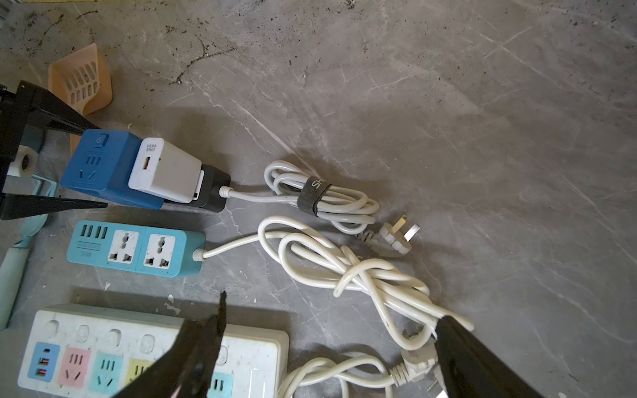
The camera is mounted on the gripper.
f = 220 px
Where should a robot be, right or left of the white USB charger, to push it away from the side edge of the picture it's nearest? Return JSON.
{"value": "left"}

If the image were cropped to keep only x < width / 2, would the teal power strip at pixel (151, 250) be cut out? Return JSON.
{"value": "no"}

